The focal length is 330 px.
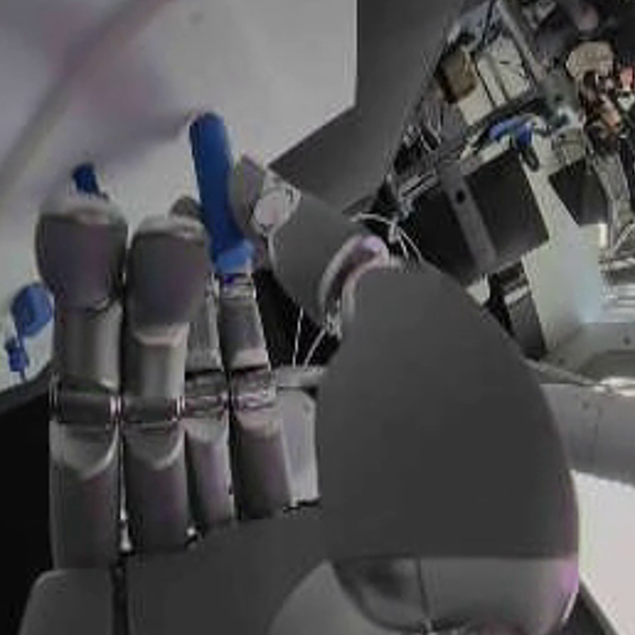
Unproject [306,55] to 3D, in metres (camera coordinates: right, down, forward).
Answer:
(-0.004, -0.099, 0.138)

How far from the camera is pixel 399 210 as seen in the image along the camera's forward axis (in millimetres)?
1087

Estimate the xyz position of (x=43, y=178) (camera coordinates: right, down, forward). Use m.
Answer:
(-0.098, -0.041, 0.090)

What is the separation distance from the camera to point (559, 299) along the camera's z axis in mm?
2827

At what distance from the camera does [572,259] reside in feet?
8.97

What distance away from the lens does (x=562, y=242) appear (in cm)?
273.9

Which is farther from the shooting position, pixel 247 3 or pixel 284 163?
pixel 284 163

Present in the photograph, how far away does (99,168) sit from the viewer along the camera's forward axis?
0.11 m

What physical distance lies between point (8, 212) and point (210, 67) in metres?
0.09

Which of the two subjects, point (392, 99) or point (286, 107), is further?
point (392, 99)

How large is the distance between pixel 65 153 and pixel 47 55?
3.7cm

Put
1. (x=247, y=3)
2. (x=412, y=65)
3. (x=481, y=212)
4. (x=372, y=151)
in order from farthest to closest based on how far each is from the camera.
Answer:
(x=481, y=212), (x=372, y=151), (x=412, y=65), (x=247, y=3)

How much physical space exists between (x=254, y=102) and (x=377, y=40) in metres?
0.08

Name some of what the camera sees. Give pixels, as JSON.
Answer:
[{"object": "slim blue peg", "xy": [215, 193]}]

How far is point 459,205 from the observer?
3.515 feet

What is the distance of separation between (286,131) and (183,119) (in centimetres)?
8.9

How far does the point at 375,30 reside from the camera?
150mm

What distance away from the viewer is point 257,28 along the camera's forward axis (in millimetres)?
104
